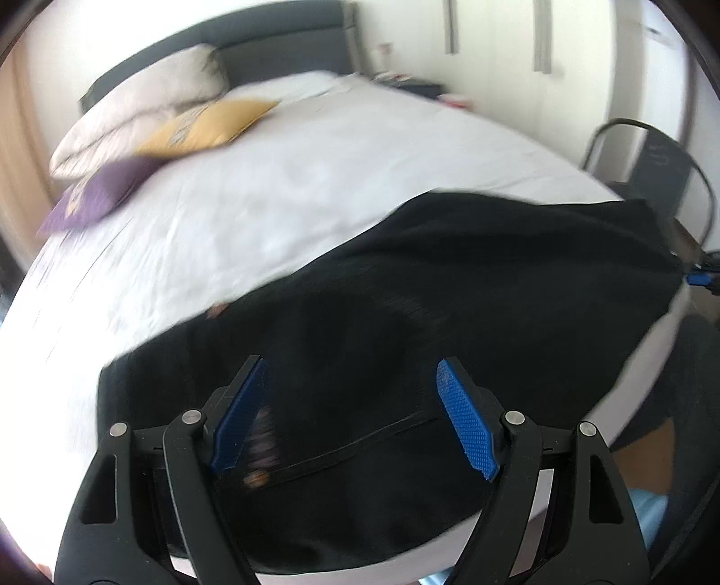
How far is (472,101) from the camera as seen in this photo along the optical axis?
1481 millimetres

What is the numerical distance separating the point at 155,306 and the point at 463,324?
385 mm

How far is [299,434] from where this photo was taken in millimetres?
187

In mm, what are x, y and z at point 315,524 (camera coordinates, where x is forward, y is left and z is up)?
(141, 26, -159)

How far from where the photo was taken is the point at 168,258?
0.388 meters

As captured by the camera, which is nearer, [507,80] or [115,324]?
[115,324]

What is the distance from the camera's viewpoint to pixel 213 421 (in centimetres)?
6.8

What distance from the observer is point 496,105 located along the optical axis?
1.330 metres

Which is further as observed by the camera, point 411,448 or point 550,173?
point 550,173

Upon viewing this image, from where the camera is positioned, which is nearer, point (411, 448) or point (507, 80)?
point (411, 448)

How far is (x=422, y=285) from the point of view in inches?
10.17

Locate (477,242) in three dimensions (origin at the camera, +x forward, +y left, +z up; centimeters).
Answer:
(27.5, -13.2, 5.3)

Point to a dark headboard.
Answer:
[270,50]

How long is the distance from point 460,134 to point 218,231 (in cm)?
65.9

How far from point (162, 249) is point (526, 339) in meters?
0.545

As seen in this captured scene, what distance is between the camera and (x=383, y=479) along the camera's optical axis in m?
0.161

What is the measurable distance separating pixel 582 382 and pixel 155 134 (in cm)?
121.3

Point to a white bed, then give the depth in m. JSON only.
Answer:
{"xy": [270, 189], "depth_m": 0.490}

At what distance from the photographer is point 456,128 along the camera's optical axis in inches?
26.63
